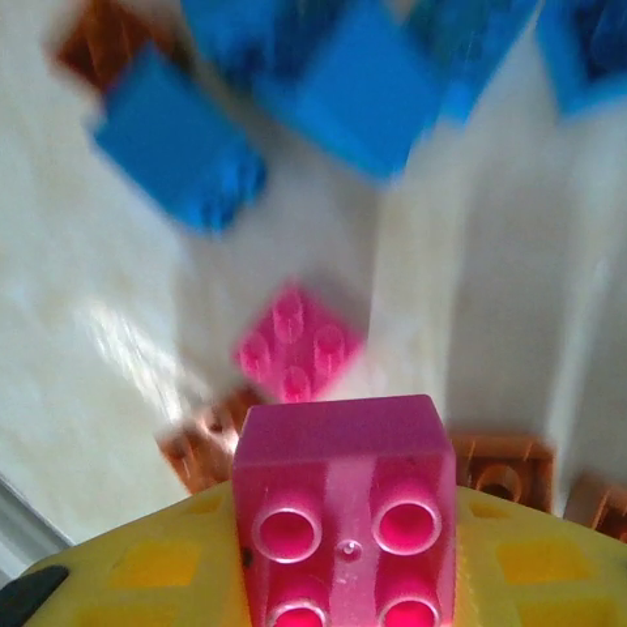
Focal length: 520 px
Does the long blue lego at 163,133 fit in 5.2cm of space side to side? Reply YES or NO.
YES

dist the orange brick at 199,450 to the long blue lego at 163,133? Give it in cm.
9.5

